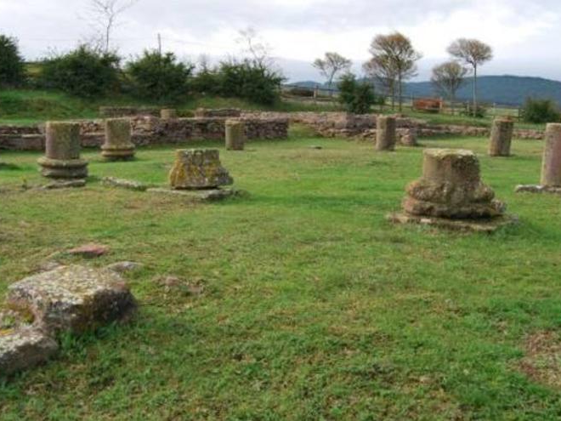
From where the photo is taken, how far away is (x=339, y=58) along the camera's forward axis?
62.8m

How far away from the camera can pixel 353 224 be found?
328 inches

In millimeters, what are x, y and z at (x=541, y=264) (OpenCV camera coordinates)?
(2575, 528, 6507)

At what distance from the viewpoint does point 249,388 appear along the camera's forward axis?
13.0 feet

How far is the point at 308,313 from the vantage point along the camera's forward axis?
4.98 m

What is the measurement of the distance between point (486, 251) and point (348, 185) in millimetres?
5469

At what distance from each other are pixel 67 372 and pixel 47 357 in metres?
0.20

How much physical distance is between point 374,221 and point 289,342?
4.29m

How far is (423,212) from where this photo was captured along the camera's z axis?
8.27 metres

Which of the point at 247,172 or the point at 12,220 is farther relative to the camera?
the point at 247,172

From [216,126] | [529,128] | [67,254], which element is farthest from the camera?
[529,128]

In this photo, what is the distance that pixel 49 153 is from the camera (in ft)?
42.3

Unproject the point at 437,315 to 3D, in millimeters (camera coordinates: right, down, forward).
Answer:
(1173, 788, 4957)

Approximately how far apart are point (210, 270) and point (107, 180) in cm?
661

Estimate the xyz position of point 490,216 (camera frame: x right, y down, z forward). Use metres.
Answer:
(2.63, 0.07, 8.28)

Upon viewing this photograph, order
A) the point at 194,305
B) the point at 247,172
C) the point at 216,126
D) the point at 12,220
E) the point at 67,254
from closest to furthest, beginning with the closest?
the point at 194,305
the point at 67,254
the point at 12,220
the point at 247,172
the point at 216,126

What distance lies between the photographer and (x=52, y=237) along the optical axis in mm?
7633

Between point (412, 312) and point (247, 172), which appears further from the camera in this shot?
point (247, 172)

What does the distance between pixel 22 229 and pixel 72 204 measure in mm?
1793

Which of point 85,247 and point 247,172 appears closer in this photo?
point 85,247

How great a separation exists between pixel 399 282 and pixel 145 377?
2522mm

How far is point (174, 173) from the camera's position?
10.8 metres

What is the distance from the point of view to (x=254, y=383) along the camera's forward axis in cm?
401
